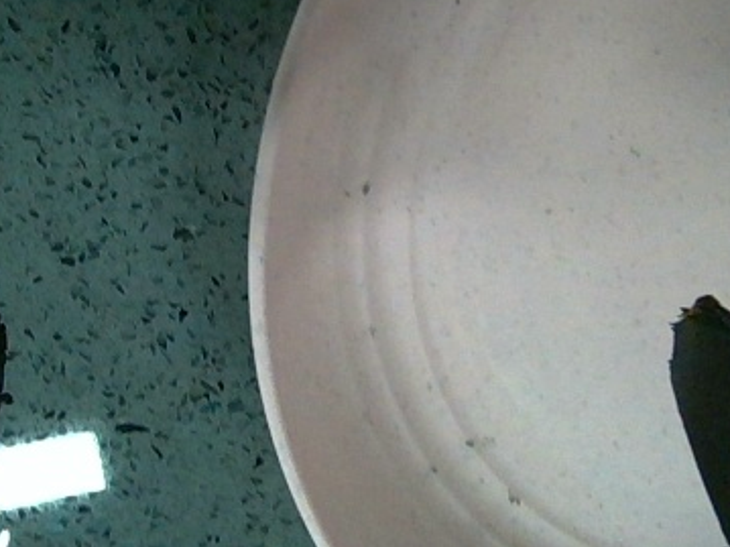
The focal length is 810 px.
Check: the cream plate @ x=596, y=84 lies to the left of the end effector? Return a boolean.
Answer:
False
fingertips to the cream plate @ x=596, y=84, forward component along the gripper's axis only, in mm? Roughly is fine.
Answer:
57
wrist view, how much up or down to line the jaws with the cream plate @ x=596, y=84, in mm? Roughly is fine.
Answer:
7 up
